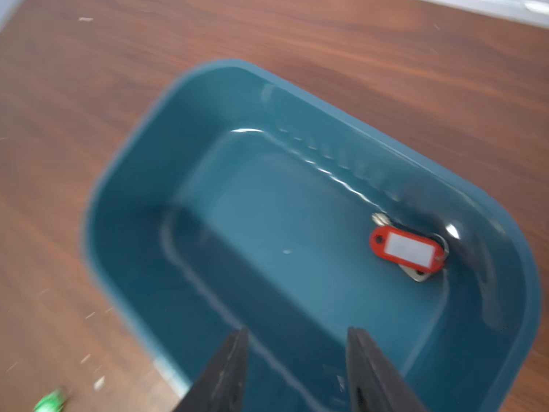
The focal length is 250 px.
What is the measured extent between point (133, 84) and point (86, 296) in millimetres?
225

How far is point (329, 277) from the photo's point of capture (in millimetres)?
183

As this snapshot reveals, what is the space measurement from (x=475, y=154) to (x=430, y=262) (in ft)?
0.32

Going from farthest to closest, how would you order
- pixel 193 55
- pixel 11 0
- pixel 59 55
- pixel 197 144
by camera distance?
pixel 11 0, pixel 59 55, pixel 193 55, pixel 197 144

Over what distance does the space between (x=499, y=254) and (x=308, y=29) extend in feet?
0.83

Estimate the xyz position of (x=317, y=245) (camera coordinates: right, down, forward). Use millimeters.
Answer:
(34, 29, 191)

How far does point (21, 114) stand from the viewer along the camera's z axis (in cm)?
33.4

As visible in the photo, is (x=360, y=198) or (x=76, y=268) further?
(x=76, y=268)

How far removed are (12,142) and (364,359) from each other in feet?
1.49

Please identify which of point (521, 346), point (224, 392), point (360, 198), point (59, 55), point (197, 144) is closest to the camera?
point (224, 392)

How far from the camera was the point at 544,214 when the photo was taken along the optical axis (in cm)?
16.5

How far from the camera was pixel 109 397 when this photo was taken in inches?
8.21

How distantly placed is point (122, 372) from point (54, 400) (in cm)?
6.6

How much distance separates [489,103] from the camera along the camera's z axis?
19.5cm

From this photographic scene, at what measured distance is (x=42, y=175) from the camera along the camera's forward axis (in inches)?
11.64

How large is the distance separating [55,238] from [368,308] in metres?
0.31

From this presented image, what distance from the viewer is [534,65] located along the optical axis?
0.20 m

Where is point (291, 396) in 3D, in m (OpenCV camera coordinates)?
(0.012, 0.124, 0.172)

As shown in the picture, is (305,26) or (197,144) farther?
(305,26)

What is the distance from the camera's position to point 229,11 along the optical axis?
11.59 inches

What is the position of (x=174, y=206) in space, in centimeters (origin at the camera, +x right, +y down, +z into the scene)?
(-8.8, 0.0, 22.2)

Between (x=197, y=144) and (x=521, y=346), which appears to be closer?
(x=521, y=346)

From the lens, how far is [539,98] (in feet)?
0.61
